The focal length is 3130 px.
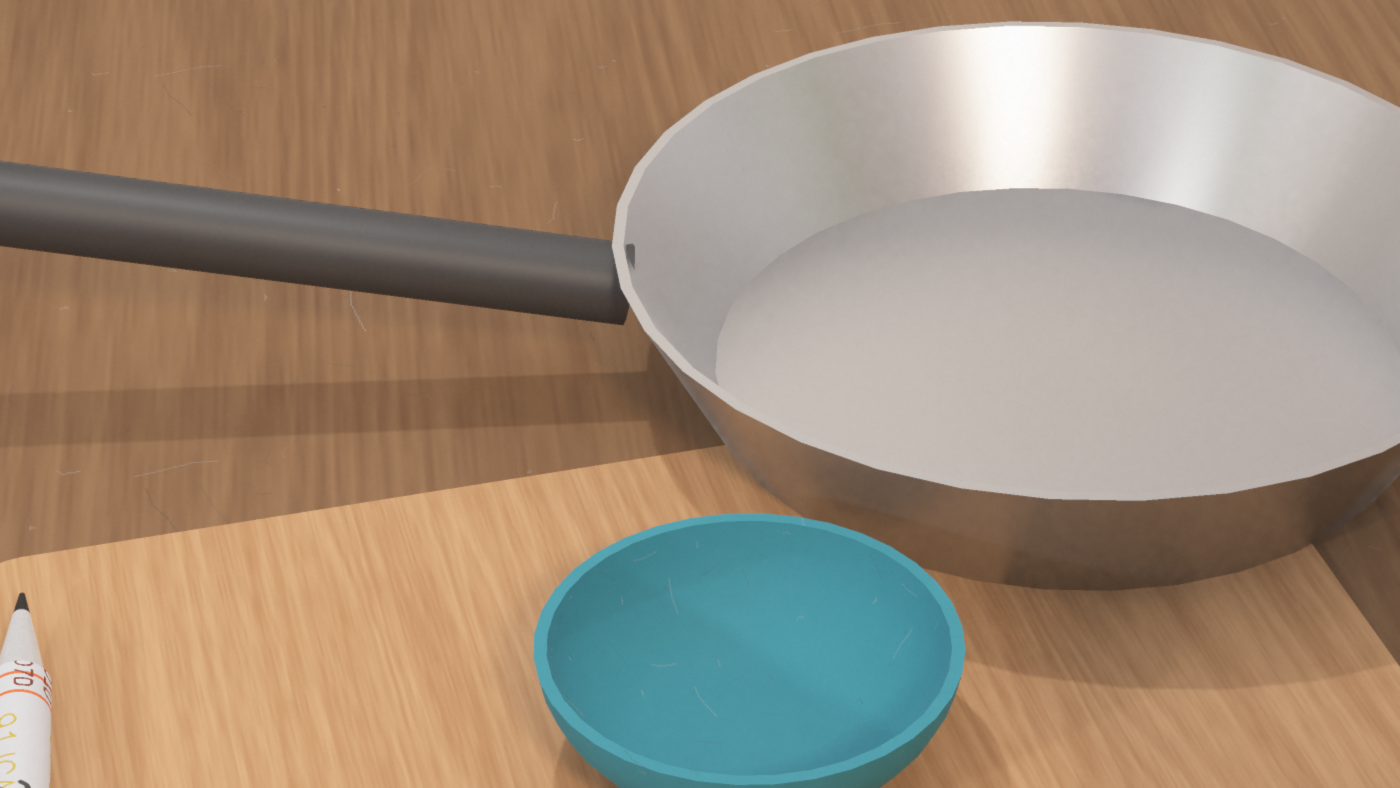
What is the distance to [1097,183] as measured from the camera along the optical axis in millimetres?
922

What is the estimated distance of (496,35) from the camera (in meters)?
1.02

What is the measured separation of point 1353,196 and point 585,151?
0.23 metres

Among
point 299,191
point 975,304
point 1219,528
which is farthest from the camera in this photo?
point 299,191

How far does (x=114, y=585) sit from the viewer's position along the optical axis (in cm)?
77.5

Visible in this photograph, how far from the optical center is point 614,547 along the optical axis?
0.73 metres

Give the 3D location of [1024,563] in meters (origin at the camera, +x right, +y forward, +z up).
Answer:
(0.079, 0.760, -0.041)

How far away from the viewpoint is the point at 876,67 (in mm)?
914

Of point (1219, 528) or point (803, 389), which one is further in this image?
point (803, 389)

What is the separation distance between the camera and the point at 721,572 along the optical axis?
746mm

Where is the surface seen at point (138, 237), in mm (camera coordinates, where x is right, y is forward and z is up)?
(-144, 800, 40)

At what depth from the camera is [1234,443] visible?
0.81 m

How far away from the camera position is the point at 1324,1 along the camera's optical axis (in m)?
1.03

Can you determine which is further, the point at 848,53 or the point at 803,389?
the point at 848,53

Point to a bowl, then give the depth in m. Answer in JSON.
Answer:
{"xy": [749, 656], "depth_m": 0.742}

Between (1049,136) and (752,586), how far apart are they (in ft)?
0.76

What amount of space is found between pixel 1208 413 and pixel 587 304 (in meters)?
0.17

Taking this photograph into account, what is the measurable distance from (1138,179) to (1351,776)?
25.6 cm
